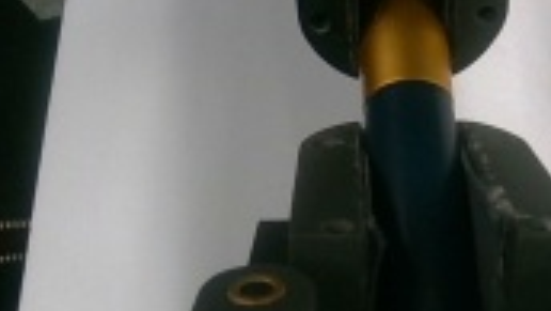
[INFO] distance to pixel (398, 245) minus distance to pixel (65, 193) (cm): -13.0
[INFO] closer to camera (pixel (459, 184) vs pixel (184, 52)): pixel (459, 184)
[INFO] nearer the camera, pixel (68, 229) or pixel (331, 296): pixel (331, 296)
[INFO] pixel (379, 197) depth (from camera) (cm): 8.9
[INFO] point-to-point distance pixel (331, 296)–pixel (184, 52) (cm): 16.3
